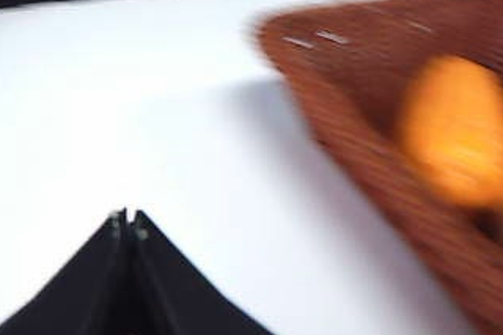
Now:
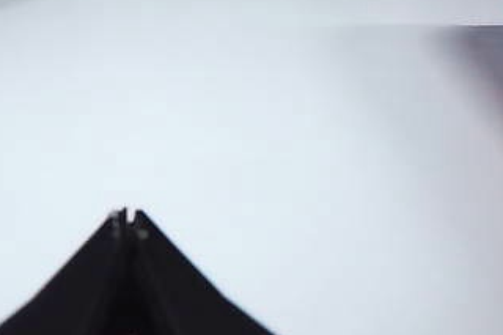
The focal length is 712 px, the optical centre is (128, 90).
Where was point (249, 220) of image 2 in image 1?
hidden
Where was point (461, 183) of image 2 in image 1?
[248, 242]
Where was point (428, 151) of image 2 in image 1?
[219, 215]
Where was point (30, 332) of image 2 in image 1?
on the gripper
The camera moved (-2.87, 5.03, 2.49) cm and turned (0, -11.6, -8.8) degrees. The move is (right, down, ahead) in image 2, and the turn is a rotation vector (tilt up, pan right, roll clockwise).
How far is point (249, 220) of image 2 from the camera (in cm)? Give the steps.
In image 1: hidden, so can't triangulate
Estimated depth: about 29.6 cm
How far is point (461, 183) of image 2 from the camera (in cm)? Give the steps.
In image 1: (248, 242)
Lens distortion: small
Corrected for the turn = (248, 242) rotated by (0, 11.6, 8.8) degrees = (376, 279)
Shift in y = 279 - 183 = 96 px
Pixels from centre = 279 - 90 = 189 px
Depth = (focal length * move down - pixels from centre * move ahead) / shift = (712 * 5.03 - 189 * 2.49) / 96 = (3581.36 - 470.61) / 96 = 3110.75 / 96 = 32.4 cm
